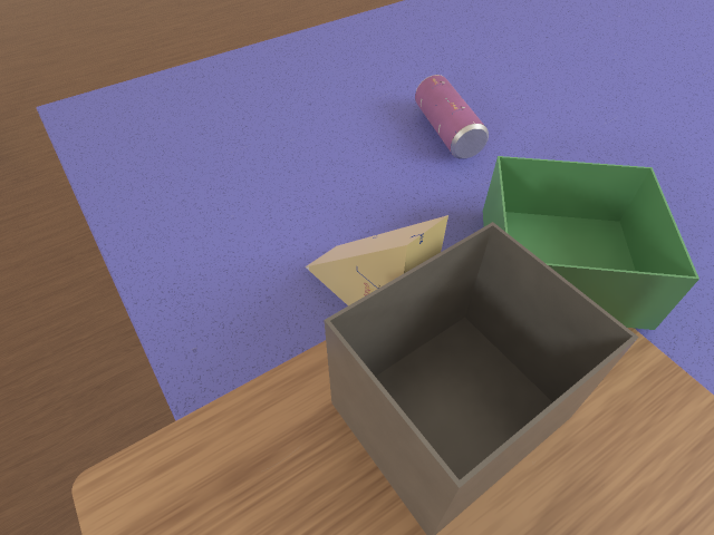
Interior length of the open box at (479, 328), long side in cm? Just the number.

15.3

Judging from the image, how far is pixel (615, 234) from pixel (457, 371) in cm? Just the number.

26.5

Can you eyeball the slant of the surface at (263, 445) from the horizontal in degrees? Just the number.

0

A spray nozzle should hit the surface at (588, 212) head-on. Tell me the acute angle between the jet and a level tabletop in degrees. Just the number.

1

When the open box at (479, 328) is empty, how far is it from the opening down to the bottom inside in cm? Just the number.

12.8

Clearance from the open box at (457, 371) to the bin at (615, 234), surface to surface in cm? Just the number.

2.2

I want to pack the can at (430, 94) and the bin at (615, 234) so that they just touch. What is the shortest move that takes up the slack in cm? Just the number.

9.5

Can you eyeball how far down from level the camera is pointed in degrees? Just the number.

50

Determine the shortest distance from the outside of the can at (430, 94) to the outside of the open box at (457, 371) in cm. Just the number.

24.3

